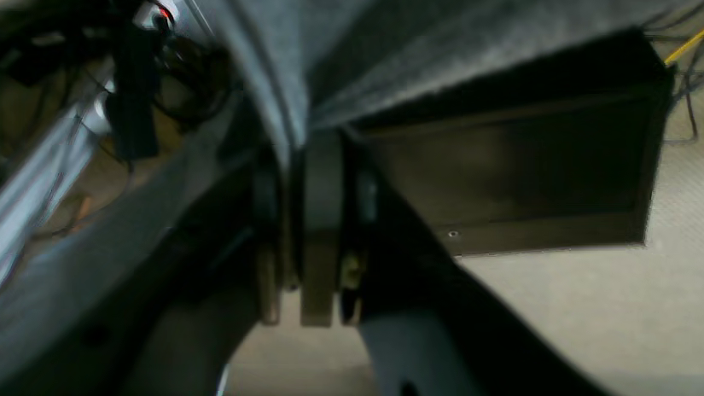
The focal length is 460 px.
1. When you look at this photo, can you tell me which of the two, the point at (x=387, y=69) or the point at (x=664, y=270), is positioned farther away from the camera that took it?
The point at (x=664, y=270), I'd say.
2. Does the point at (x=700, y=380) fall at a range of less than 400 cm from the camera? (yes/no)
yes
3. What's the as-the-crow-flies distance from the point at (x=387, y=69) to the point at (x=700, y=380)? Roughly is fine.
About 195 cm.
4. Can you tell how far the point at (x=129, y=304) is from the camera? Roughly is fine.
6 cm from the camera.
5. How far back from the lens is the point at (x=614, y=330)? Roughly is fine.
It's roughly 149 cm from the lens.
